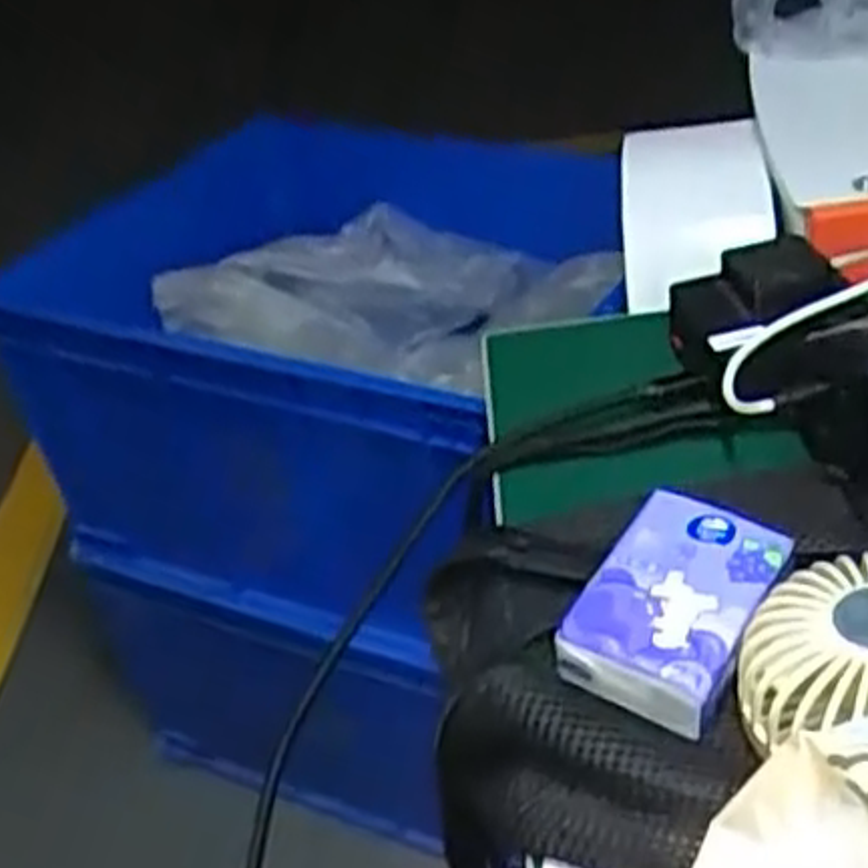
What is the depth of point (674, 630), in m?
0.414
